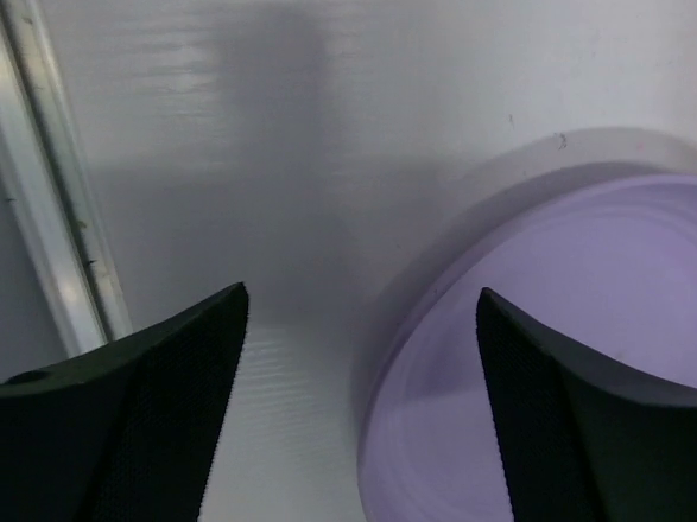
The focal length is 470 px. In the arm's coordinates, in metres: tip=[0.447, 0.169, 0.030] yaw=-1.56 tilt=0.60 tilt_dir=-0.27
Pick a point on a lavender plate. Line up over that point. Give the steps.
Lavender plate: at (639, 267)
Spot straight below the gripper: (354, 279)
Error right in the picture ~ 0.111 m
Error up in the picture ~ -0.001 m
Picture right, in the arm's axes = (cos(yaw), sin(yaw)) = (cos(-1.56), sin(-1.56)) = (0.011, -1.000)
Picture up, in the arm's axes = (-sin(yaw), cos(yaw)) = (1.000, 0.011)
Move = error right * picture right + error up * picture up = 0.111 * (0.011, -1.000) + (-0.001) * (1.000, 0.011) = (0.000, -0.111) m
Goal = tip + move = (0.447, 0.169) + (0.000, -0.111) = (0.447, 0.058) m
Length of the move = sqrt(0.000**2 + (-0.111)**2) = 0.111 m
Lined up already (within 0.02 m)? 0.111 >= 0.02, so no
